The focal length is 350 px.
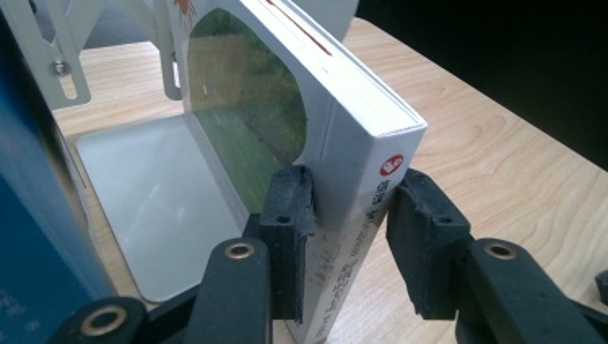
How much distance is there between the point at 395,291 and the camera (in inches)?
7.57

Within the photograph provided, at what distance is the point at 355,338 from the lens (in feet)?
0.56

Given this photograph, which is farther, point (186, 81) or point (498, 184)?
point (498, 184)

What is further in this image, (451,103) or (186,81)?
(451,103)

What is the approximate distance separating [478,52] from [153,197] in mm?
823

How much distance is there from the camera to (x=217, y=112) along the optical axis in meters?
0.19

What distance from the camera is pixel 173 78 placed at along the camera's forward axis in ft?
0.81

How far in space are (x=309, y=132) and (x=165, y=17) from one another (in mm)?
175

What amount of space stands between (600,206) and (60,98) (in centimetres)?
39.5

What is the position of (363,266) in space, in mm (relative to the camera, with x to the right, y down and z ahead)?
(34, 54, 200)

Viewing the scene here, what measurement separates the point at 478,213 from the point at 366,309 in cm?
11.9

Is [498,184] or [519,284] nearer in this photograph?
[519,284]

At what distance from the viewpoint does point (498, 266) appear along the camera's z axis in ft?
0.21

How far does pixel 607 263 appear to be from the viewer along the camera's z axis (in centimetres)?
23.4

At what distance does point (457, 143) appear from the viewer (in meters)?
0.30

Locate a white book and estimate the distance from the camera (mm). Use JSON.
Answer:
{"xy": [340, 103], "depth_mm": 78}

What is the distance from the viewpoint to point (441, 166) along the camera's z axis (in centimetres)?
27.7

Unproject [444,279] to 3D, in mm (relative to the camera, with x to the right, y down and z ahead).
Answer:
(31, 24, 77)
